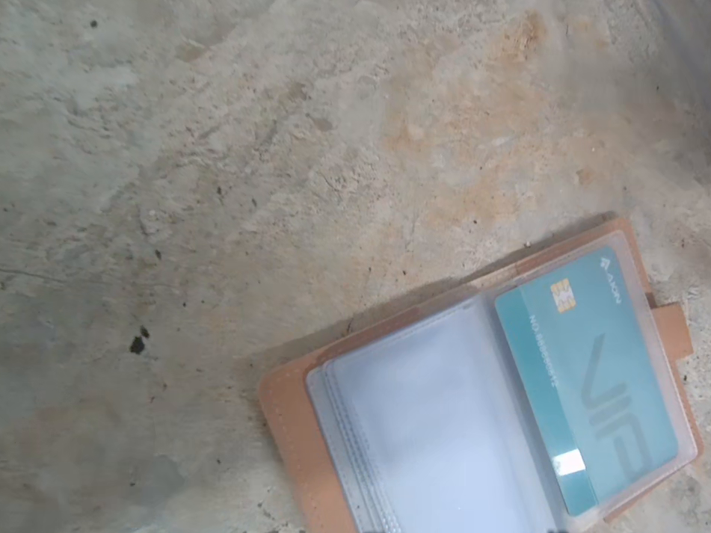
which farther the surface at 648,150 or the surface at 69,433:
surface at 648,150
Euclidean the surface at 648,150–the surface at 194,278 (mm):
186
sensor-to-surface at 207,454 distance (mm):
164
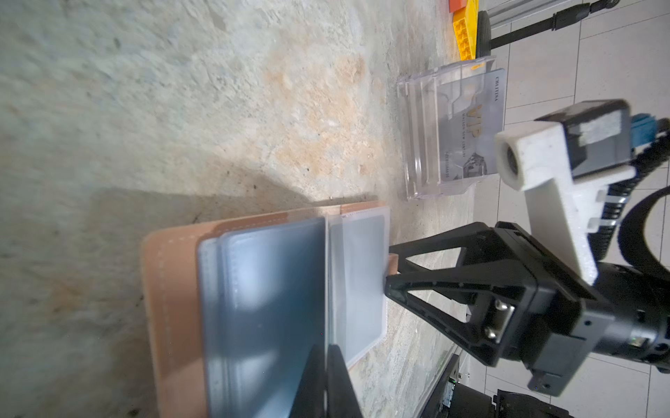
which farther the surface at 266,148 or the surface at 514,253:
surface at 514,253
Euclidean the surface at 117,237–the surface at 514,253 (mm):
194
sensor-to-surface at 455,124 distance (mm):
222
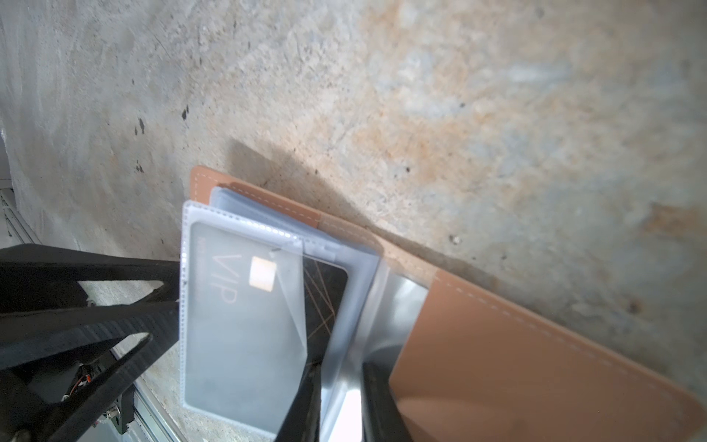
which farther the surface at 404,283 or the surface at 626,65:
surface at 404,283
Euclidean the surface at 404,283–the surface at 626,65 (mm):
70
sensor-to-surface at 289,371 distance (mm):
96
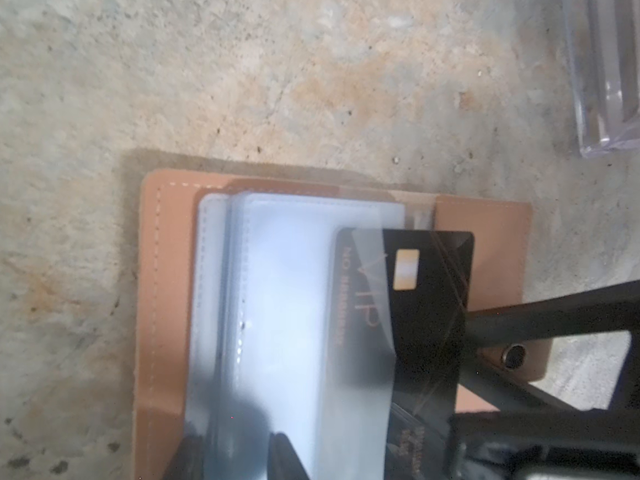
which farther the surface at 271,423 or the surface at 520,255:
surface at 520,255
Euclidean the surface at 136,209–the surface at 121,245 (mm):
8
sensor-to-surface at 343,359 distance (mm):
112
